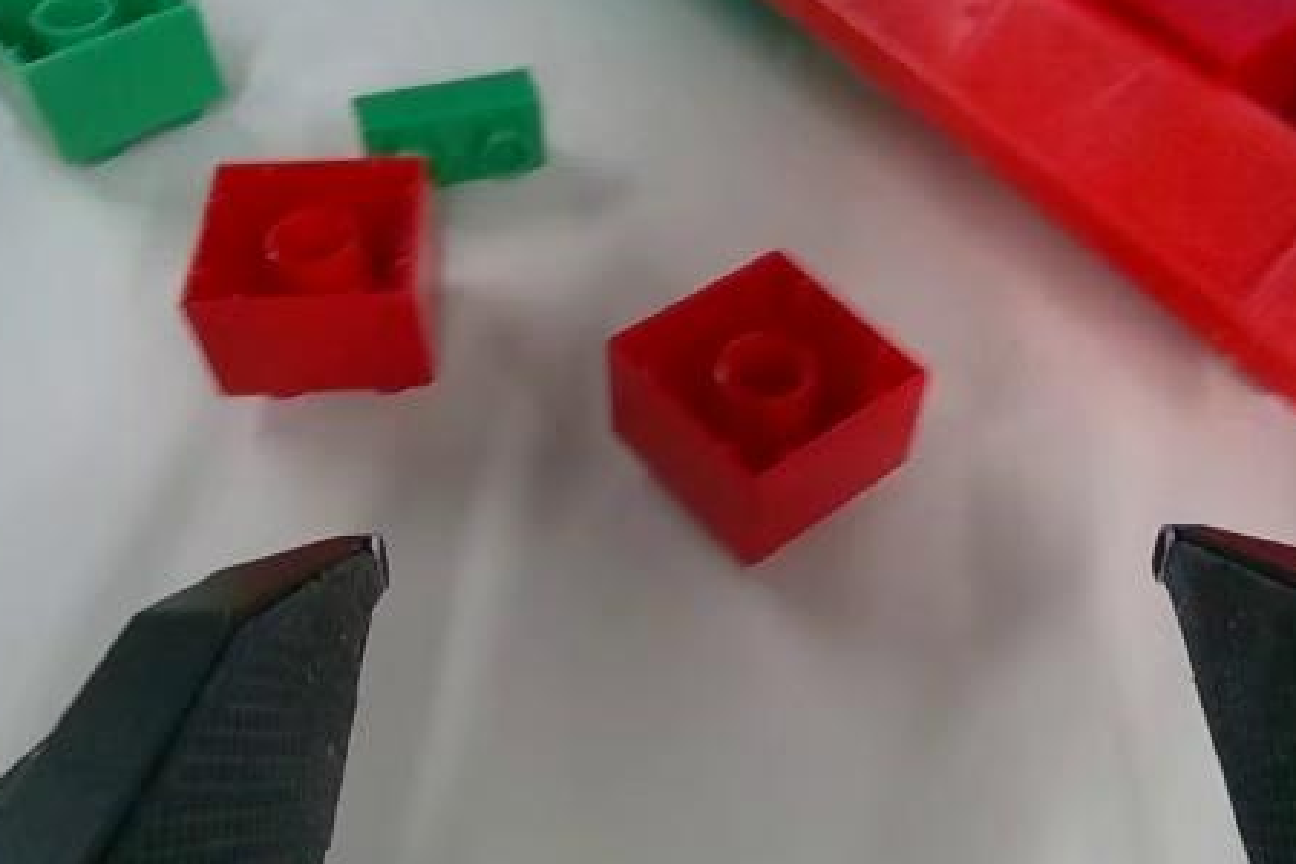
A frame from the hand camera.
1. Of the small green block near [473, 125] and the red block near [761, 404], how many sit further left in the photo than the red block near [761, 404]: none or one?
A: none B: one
B
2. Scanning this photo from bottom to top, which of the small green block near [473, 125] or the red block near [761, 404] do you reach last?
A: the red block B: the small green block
B
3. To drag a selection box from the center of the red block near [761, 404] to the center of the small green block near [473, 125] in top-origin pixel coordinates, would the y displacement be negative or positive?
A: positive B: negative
B
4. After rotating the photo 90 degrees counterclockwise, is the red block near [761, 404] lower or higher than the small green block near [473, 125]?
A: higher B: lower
A
